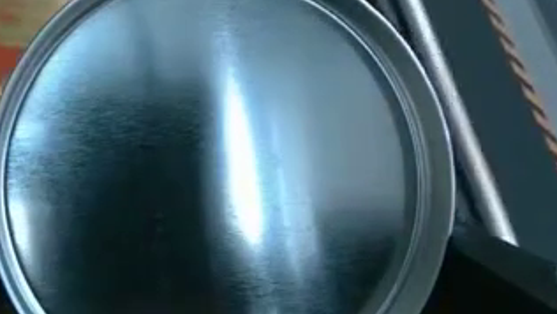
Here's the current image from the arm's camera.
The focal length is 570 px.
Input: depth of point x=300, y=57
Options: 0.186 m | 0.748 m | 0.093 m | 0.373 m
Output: 0.093 m
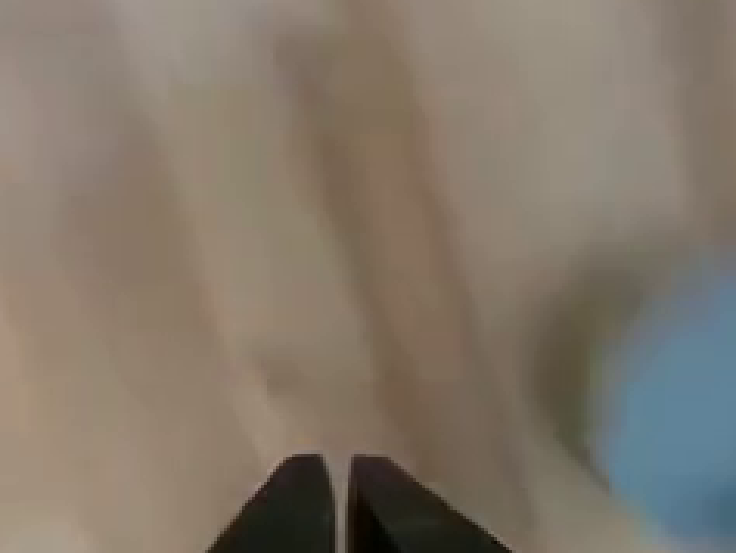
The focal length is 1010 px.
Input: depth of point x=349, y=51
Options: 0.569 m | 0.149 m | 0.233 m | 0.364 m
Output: 0.233 m
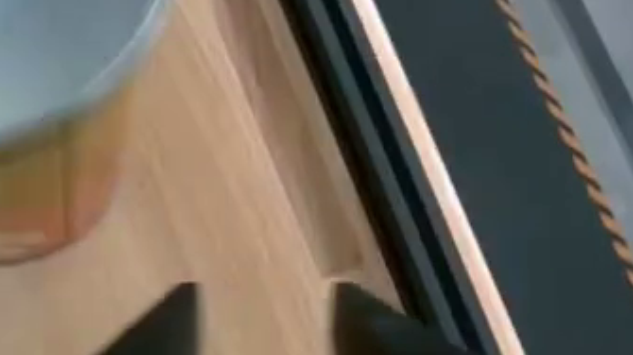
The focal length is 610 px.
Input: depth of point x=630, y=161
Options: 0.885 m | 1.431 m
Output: 1.431 m
